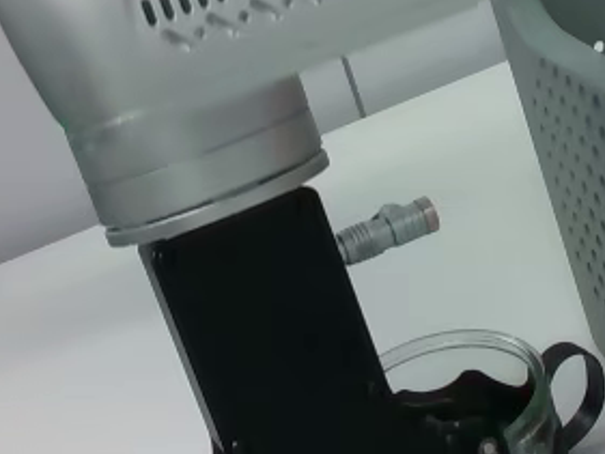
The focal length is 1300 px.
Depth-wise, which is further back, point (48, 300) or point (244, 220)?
point (48, 300)
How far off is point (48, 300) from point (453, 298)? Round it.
roughly 0.24 m
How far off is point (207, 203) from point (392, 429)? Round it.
roughly 0.08 m
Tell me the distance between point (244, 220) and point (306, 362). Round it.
roughly 0.04 m
